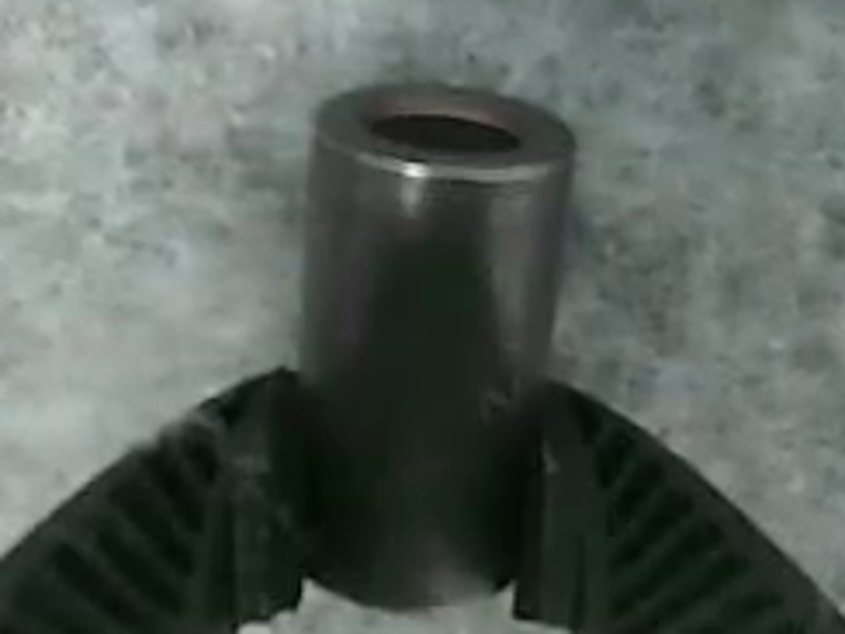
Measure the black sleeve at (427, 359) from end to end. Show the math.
Real span ≈ 3.9 cm
Endpoints: (412, 609), (445, 84)
Apparent span = √((445 - 412)² + (609 - 84)²) = 526 px
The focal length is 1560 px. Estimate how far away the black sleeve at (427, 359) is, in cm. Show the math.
Distance from the camera = focal length × real span / apparent span = 1560 × 3.9 / 526 = 11.6 cm
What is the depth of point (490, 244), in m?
0.11
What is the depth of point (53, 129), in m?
0.12
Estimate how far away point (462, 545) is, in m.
0.12
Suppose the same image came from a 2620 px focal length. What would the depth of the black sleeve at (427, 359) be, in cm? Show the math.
Distance from the camera = focal length × real span / apparent span = 2620 × 3.9 / 526 = 19.4 cm
